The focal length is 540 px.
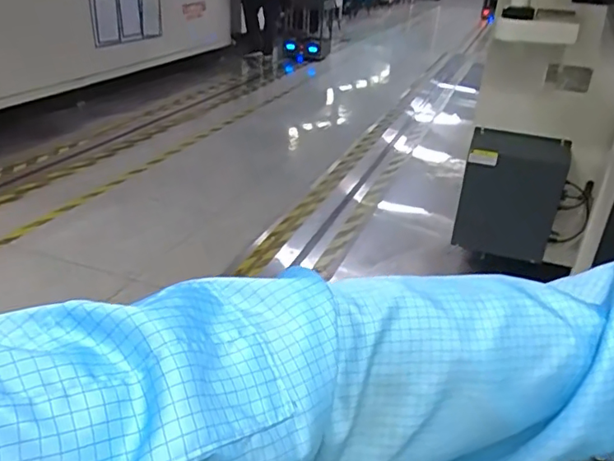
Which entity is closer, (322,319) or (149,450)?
(149,450)

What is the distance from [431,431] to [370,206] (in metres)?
2.322

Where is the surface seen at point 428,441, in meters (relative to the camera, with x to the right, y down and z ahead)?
(0.062, 0.109, 0.277)

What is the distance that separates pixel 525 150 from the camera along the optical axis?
5.576ft

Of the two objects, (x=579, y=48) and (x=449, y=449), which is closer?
(x=449, y=449)

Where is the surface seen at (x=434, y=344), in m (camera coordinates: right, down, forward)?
(0.061, 0.055, 0.260)

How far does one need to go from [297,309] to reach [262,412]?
51 millimetres

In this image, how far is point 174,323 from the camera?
194 millimetres

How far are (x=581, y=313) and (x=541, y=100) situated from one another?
1.618 m

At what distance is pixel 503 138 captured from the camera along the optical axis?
1748 millimetres

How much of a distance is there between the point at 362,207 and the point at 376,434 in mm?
2341

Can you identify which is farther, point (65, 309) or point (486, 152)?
point (486, 152)

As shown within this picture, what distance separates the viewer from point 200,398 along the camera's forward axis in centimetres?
18.0

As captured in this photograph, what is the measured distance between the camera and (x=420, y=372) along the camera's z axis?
25.8 cm

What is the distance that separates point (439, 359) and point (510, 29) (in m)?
1.357

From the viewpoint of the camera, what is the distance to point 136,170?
2.707 metres

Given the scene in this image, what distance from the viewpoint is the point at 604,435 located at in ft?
0.906

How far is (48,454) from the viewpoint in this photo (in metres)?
0.153

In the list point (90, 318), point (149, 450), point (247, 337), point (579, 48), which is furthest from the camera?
point (579, 48)

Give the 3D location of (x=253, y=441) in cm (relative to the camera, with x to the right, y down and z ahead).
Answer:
(-1.9, 7.7, 19.6)

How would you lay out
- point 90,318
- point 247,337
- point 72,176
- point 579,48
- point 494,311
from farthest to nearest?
point 72,176 > point 579,48 > point 494,311 > point 247,337 > point 90,318

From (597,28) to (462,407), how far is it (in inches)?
64.21

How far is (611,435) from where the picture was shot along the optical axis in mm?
277
